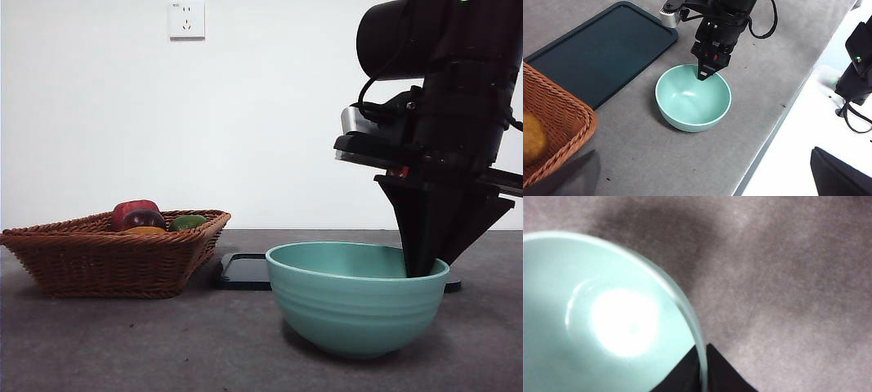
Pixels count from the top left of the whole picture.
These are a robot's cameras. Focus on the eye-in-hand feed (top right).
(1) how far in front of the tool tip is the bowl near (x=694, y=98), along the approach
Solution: 376 mm.
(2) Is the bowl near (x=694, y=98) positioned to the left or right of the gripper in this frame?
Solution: Left.
